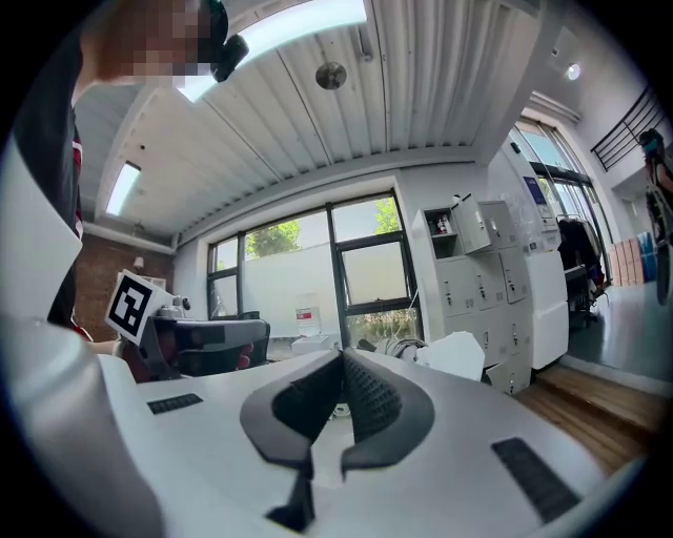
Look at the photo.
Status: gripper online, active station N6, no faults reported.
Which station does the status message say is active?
Station N6
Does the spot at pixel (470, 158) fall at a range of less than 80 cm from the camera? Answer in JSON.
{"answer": false}
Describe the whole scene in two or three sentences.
A wide fisheye view looks out over a pale gripper with dark, textured jaws into a room with a white ribbed ceiling and large windows. A person with a blurred face stands at the left near a white block with a black-and-white square marker, and pale lockers stand to the right of the windows. Further right there are dark clothes hanging, a wooden step and a railing higher up.
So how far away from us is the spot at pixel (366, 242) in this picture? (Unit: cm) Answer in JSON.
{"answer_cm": 222}
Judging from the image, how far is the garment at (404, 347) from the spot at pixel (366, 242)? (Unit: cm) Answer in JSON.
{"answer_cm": 197}
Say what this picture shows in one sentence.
It shows a fisheye view from behind a gripper in a bright indoor room, with a person on the left, windows in the middle and lockers on the right.
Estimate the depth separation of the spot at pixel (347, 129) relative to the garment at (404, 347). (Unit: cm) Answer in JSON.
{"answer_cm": 115}
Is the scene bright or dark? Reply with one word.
Bright
